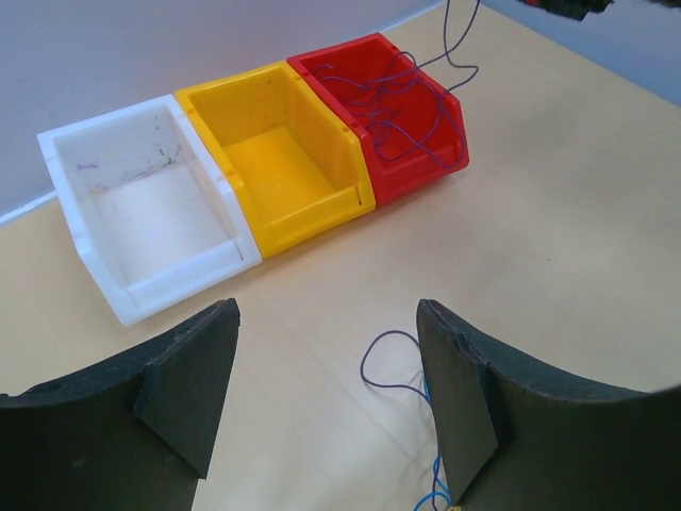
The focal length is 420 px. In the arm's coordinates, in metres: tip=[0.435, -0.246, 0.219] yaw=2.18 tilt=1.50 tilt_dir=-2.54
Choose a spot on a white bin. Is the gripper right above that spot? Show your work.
White bin: at (160, 228)
Going straight down, the gripper lands at: (325, 436)
Error right in the image ≈ -0.164 m
Error up in the image ≈ 0.185 m
Image right, in the arm's axes = (cos(yaw), sin(yaw)) = (cos(2.18), sin(2.18)) = (-0.572, 0.820)
Image up, in the arm's axes = (-sin(yaw), cos(yaw)) = (-0.820, -0.572)
Move = error right × image right + error up × image up = -0.164 × (-0.572, 0.820) + 0.185 × (-0.820, -0.572) = (-0.058, -0.240) m
New position = tip + move = (0.435, -0.246) + (-0.058, -0.240) = (0.377, -0.486) m
Length of the move = √((-0.058)² + (-0.240)²) = 0.247 m
Lined up (within 0.02 m)? 0.247 ≥ 0.02, so no
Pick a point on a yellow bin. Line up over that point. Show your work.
Yellow bin: at (289, 159)
Going straight down, the gripper lands at: (325, 436)
Error right in the image ≈ -0.046 m
Error up in the image ≈ 0.284 m
Image right, in the arm's axes = (cos(yaw), sin(yaw)) = (cos(2.18), sin(2.18)) = (-0.572, 0.820)
Image up, in the arm's axes = (-sin(yaw), cos(yaw)) = (-0.820, -0.572)
Move = error right × image right + error up × image up = -0.046 × (-0.572, 0.820) + 0.284 × (-0.820, -0.572) = (-0.207, -0.200) m
New position = tip + move = (0.435, -0.246) + (-0.207, -0.200) = (0.228, -0.446) m
Length of the move = √((-0.207)² + (-0.200)²) = 0.288 m
Lined up already (within 0.02 m)? 0.288 ≥ 0.02, so no
